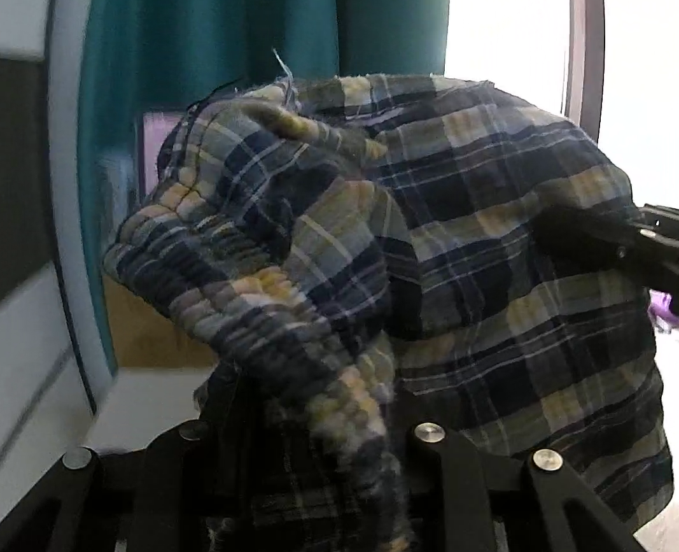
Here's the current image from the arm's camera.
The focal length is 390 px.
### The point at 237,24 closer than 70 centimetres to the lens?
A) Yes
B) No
A)

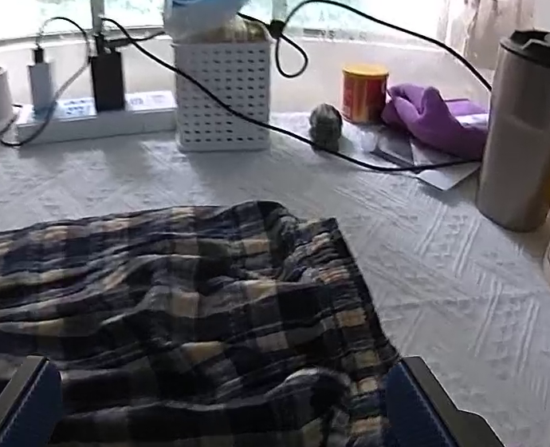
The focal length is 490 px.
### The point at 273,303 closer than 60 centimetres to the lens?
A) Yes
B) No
A)

